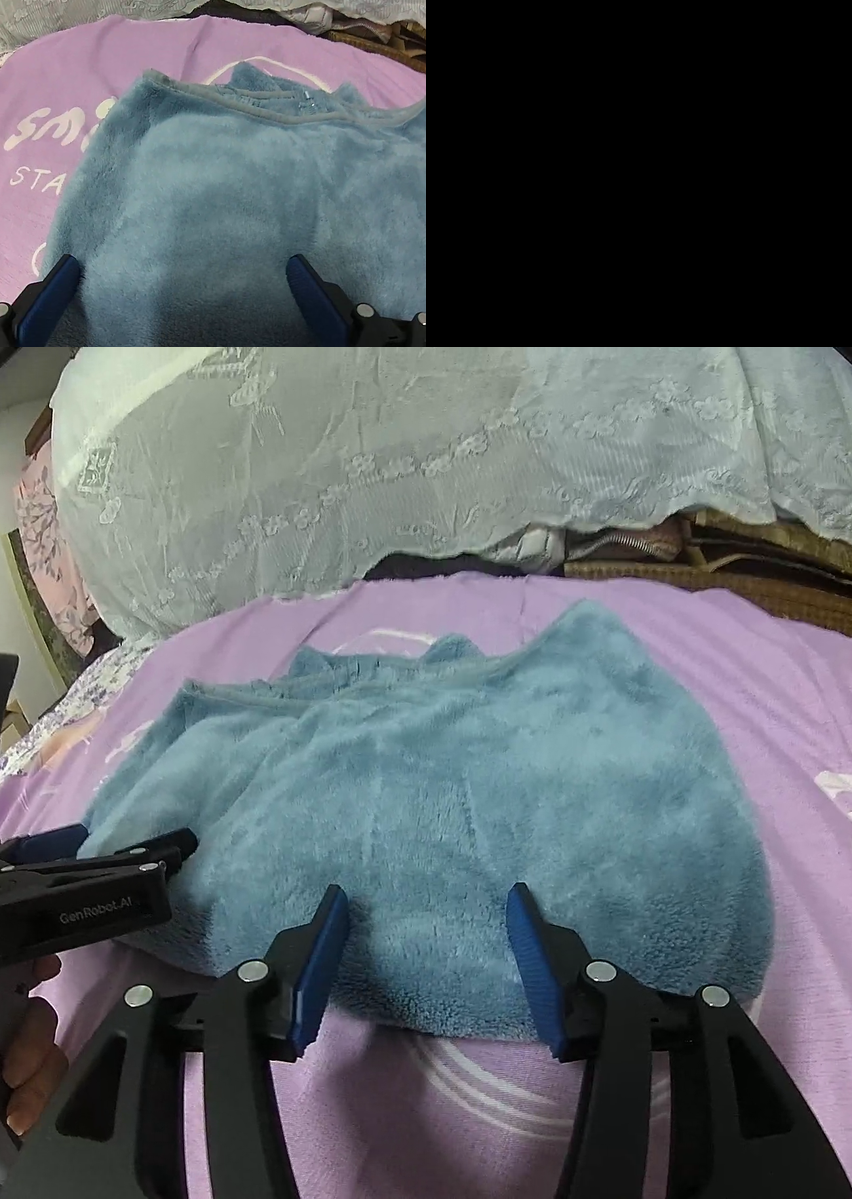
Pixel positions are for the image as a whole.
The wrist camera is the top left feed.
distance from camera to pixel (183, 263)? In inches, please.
4.1 inches or so.
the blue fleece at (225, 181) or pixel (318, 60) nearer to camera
The blue fleece at (225, 181) is closest.
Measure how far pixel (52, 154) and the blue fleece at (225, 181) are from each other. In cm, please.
Looks like 14.8 centimetres.
